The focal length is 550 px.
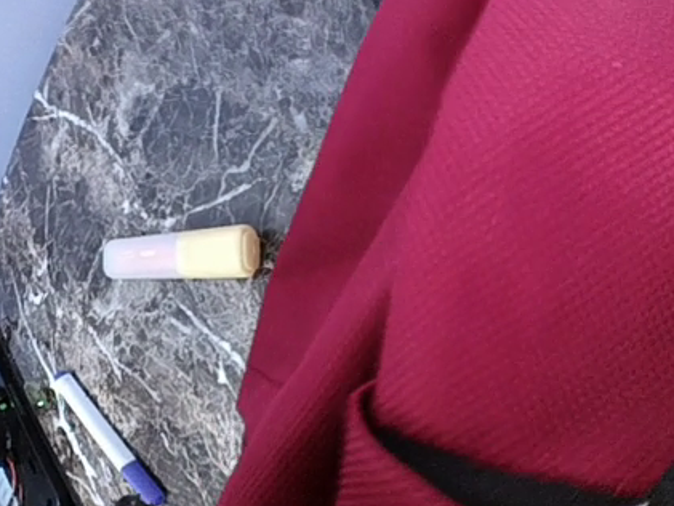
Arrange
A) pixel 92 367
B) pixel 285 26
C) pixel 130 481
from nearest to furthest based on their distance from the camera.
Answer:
pixel 285 26, pixel 130 481, pixel 92 367

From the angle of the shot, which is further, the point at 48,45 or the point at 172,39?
the point at 48,45

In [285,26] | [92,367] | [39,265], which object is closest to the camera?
[285,26]

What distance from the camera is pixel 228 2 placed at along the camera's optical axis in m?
0.278

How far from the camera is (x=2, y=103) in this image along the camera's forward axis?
42.1cm

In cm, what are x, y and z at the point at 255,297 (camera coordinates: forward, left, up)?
(25.4, 3.8, -2.1)

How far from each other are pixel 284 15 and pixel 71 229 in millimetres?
211

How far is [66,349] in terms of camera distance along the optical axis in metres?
0.343

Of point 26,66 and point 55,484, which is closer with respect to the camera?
point 55,484

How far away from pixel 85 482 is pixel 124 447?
6.6cm

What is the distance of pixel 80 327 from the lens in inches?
13.17

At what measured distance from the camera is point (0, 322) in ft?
1.332

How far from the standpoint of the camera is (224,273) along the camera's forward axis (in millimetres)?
247

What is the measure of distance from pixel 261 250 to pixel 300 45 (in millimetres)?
100

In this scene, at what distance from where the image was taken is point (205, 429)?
267 mm

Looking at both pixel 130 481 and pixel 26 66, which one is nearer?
pixel 130 481

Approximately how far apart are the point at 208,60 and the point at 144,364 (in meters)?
0.175

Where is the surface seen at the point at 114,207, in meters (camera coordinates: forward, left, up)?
(0.320, 0.138, 0.028)

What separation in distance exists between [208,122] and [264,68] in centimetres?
4.4

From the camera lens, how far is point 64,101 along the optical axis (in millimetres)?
368

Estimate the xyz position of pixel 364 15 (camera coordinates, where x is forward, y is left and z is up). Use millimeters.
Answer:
(230, -14, 106)

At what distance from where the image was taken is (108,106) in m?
0.334

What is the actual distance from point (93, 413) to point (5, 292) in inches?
6.73
